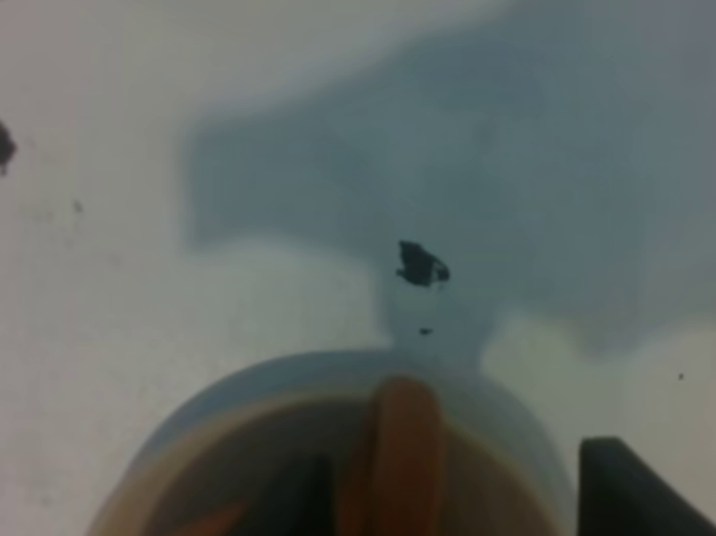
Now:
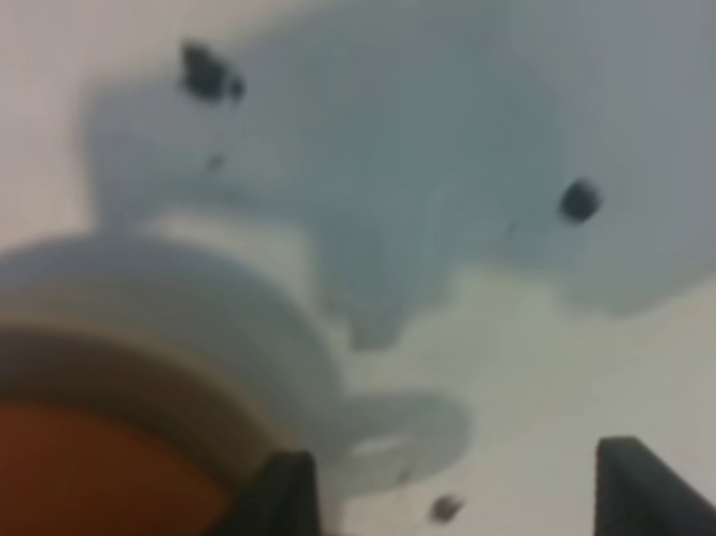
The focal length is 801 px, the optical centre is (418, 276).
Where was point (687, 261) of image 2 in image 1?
out of view
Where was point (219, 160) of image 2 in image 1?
[428, 334]
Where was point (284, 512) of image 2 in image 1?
on the gripper
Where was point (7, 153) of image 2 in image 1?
[262, 338]
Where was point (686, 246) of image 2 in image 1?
out of view
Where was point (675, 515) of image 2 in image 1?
on the gripper
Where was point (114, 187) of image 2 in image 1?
[343, 361]
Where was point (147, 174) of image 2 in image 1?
[369, 349]
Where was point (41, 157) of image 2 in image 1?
[288, 340]
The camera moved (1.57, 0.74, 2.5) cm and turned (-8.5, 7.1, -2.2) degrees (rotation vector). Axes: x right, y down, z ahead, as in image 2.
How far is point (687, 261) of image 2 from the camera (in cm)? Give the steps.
Same point in image 1: out of view, so can't triangulate
Depth ≈ 15.8 cm
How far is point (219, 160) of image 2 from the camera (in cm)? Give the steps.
Same point in image 1: (428, 334)
Lens distortion: small
Corrected for the turn = (428, 334) rotated by (8.5, -7.1, 2.2) degrees = (328, 213)
Parallax in x = 328 - 219 = 109 px
Pixels from centre = 328 - 418 = -90 px
Depth = (focal length × move right - pixels from centre × move ahead) / parallax = (801 × 1.57 - (-90) × 2.5) / 109 = (1257.57 - (-225)) / 109 = 1482.57 / 109 = 13.6 cm
